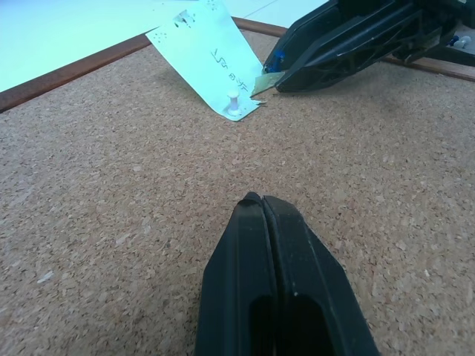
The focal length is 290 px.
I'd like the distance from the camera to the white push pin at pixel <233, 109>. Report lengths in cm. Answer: 15.9 centimeters
